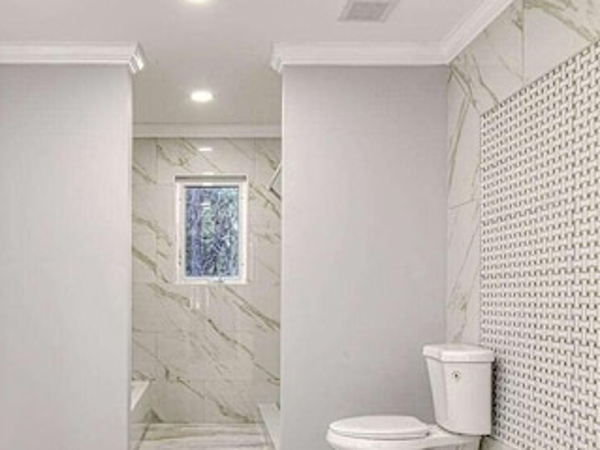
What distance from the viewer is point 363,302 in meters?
3.63

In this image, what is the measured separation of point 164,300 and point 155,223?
0.62 m

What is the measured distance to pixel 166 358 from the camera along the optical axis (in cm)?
523

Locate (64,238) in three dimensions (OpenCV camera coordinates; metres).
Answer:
(-1.24, 0.07, 3.43)

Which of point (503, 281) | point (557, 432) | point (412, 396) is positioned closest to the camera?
point (557, 432)

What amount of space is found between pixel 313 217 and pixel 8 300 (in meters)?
1.67

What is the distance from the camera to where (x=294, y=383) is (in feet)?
11.6

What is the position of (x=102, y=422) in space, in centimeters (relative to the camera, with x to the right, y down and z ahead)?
(-104, 104, 338)

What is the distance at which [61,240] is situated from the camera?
11.2 ft

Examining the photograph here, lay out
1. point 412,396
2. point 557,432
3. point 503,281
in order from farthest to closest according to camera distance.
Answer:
point 412,396, point 503,281, point 557,432

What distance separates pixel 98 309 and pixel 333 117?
1603mm

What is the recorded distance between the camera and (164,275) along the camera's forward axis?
531 cm

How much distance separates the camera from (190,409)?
5.21 metres

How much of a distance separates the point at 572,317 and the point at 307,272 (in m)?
1.43

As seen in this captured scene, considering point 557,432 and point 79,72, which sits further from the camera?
point 79,72

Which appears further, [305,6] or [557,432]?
[305,6]

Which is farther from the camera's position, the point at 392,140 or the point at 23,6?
the point at 392,140

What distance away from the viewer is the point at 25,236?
3.40 meters

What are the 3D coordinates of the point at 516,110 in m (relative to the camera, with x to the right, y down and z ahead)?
(0.87, -0.46, 3.00)

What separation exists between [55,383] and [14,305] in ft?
1.52

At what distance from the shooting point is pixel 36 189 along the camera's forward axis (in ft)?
11.3

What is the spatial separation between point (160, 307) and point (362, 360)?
221 centimetres

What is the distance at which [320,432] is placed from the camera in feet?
11.6
